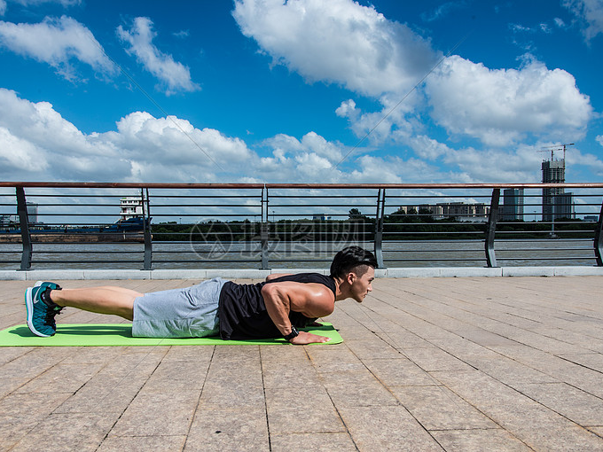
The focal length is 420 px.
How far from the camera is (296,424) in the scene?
1.54 m

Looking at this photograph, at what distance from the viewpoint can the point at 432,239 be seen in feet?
20.6

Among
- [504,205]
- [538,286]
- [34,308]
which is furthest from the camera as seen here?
[504,205]

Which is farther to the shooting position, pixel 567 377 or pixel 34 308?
pixel 34 308

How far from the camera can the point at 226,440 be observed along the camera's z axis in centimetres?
140

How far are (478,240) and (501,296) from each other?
2.17 metres

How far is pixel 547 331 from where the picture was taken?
3186 millimetres

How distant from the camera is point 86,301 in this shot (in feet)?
8.48

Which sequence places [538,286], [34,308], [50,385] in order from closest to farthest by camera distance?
[50,385]
[34,308]
[538,286]

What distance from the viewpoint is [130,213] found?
6.51m

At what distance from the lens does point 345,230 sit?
769 centimetres

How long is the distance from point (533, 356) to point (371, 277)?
40.0 inches

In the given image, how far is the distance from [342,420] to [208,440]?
50cm

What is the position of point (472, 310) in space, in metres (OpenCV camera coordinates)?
(1.58, 0.79, 4.01)

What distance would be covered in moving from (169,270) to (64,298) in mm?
3825

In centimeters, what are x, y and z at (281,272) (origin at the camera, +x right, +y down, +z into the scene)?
(-30, 70, 630)

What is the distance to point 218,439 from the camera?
1409mm

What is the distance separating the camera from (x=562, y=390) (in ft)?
6.44

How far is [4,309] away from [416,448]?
389 centimetres

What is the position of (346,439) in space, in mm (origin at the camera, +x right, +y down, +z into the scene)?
(150, 721, 1433)

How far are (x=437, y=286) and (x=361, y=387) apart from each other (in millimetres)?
4092

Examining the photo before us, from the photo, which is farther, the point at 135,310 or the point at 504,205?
the point at 504,205

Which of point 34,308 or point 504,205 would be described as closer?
point 34,308
